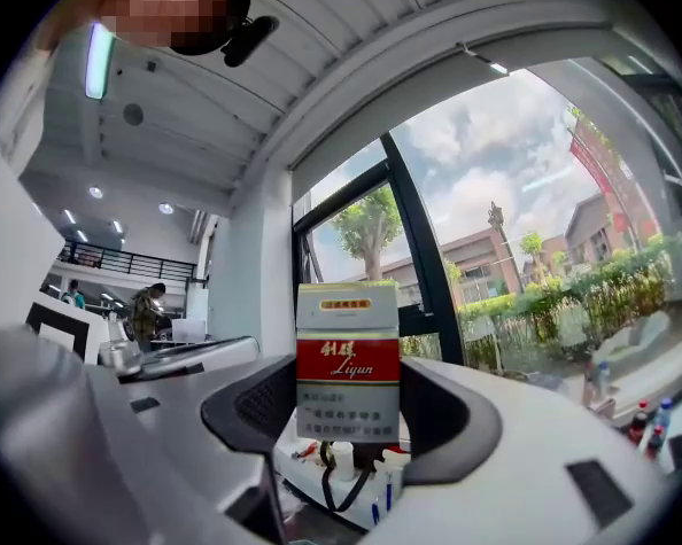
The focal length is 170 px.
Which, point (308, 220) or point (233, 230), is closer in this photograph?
point (308, 220)

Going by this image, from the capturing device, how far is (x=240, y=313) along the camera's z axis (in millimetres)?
1242

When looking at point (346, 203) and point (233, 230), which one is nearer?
point (346, 203)

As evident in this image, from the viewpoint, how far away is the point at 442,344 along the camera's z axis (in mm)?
543

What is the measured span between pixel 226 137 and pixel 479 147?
6.793 feet

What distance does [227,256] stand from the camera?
5.943 feet

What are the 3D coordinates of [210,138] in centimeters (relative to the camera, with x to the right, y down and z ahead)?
(-131.9, -134.1, 123.5)

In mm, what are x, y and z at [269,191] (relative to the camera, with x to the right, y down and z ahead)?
(-586, -661, 1275)

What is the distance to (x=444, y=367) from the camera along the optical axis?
0.220 feet

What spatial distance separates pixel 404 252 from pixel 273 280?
82.6cm

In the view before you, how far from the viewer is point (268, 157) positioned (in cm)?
144.4

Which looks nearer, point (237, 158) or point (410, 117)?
point (410, 117)

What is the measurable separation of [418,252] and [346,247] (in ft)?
1.580

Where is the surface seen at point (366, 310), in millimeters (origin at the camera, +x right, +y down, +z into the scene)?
(14, 21, 92)

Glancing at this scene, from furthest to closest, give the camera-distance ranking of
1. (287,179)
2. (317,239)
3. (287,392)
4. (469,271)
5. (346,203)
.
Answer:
1. (287,179)
2. (317,239)
3. (346,203)
4. (469,271)
5. (287,392)

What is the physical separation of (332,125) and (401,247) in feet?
3.747

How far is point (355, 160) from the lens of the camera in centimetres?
107.2

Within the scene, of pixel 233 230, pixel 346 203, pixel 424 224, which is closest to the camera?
pixel 424 224

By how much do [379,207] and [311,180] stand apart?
622 millimetres

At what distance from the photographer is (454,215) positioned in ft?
1.984

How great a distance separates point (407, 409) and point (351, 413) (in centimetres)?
2.9

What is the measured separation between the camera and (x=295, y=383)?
8.6cm

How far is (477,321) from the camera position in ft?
1.702
